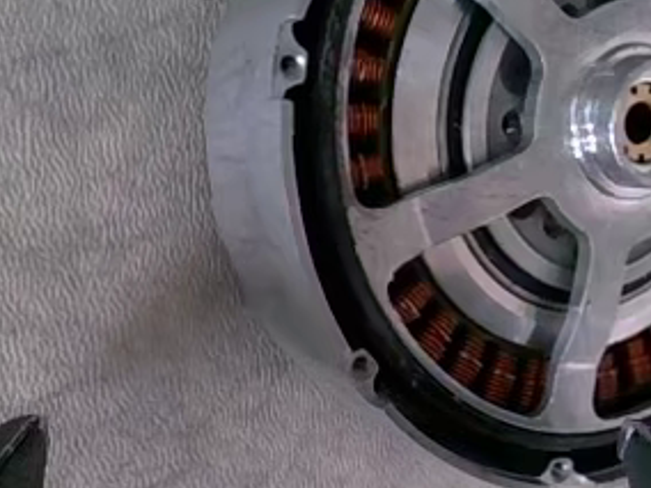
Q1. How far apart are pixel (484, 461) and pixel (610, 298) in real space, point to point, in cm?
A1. 3.0

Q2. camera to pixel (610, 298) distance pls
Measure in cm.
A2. 13.5

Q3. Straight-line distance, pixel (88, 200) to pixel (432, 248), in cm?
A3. 4.7

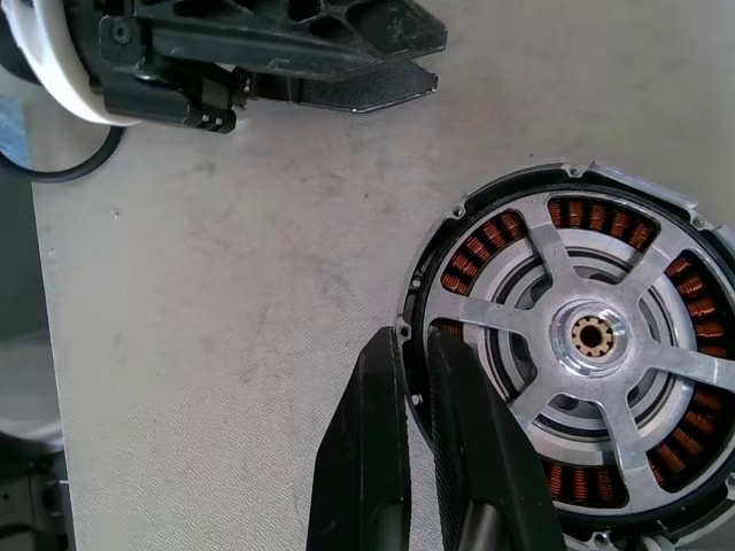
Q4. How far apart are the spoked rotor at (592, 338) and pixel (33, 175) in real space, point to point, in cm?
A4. 24.0

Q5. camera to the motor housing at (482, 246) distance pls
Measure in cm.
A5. 10.9

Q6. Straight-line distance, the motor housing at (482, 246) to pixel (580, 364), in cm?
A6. 3.4

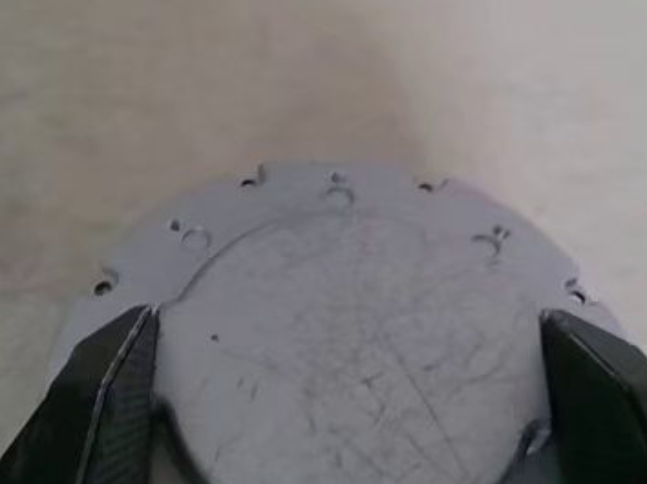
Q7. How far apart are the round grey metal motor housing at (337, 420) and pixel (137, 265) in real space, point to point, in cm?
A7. 3.9

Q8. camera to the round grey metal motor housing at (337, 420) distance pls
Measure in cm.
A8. 9.2

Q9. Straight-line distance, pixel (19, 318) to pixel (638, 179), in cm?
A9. 12.8

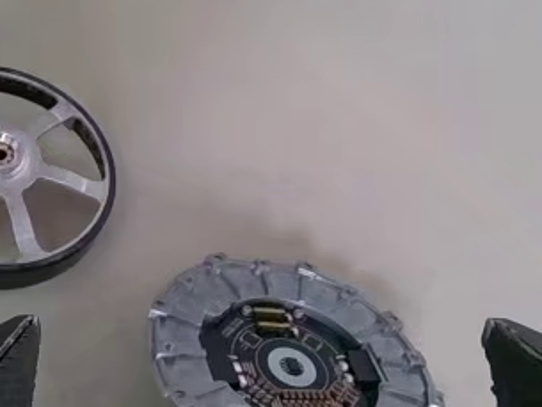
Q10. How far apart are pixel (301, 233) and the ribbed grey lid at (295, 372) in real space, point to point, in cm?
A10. 6.9

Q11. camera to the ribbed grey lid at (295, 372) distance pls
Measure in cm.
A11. 20.7

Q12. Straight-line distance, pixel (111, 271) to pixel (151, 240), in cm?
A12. 2.0

